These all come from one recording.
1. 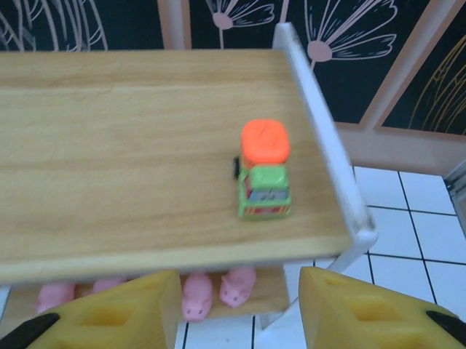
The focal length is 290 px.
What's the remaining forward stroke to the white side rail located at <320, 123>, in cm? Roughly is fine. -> 11
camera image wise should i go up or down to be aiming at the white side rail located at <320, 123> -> up
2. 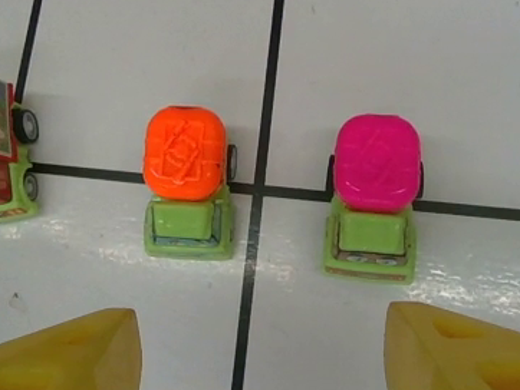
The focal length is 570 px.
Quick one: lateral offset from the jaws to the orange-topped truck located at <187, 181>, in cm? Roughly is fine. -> left by 2
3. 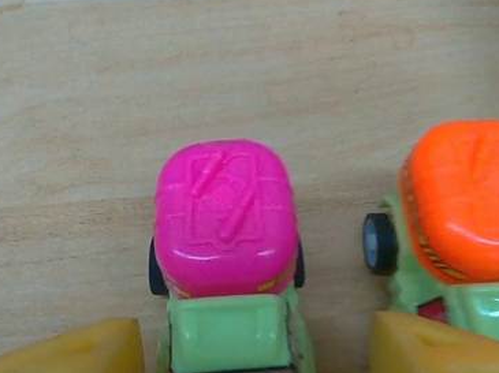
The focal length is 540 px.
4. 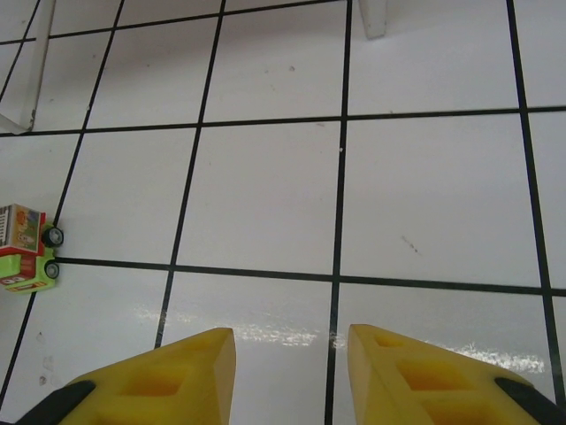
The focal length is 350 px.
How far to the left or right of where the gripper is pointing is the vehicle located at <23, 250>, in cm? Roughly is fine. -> left by 16
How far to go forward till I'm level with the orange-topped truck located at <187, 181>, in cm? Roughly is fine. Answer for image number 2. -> 8
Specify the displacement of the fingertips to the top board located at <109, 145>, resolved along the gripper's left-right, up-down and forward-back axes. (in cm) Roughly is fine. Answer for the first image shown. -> left by 9; up by 1; forward by 11
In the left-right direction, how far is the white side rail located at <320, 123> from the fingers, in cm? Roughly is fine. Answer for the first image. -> right by 5
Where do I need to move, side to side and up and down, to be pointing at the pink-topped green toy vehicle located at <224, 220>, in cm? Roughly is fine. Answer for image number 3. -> left by 1; up by 2
